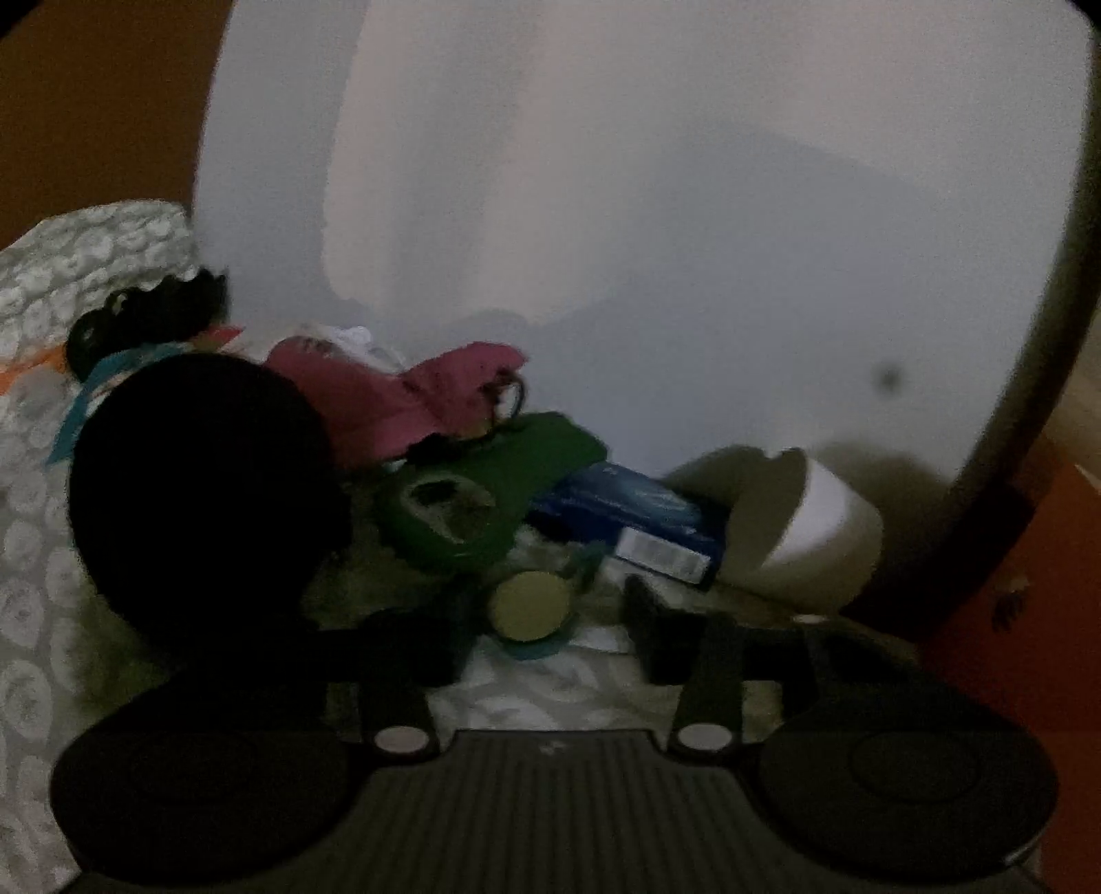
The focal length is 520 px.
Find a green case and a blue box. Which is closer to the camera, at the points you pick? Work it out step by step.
Green case: pixel (475, 494), depth ~ 15.8 cm
Blue box: pixel (632, 515), depth ~ 18.3 cm
Comparison: 15.8 < 18.3
Closer to the camera: green case
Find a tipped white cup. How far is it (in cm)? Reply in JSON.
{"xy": [793, 522], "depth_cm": 16.2}
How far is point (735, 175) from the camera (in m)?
0.176
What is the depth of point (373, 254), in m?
0.248
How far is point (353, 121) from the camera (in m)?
0.219
